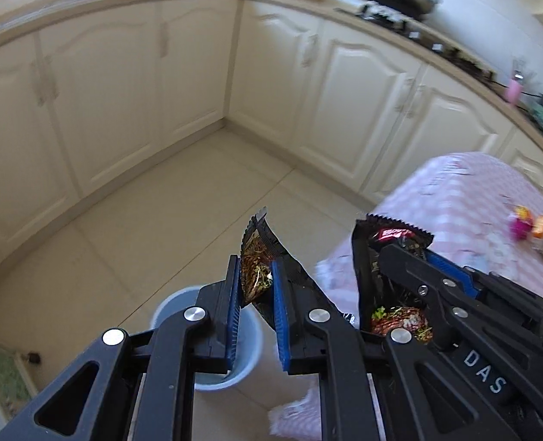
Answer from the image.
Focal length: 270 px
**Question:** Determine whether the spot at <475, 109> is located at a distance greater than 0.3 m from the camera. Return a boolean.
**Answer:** true

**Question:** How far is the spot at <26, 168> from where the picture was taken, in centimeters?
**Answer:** 55.2 cm

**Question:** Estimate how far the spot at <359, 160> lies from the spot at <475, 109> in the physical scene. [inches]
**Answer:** 21.5 in

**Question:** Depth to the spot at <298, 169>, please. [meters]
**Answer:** 1.301 m

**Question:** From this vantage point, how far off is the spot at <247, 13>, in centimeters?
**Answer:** 88.6 cm

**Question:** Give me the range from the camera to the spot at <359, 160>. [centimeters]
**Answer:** 107.4 cm

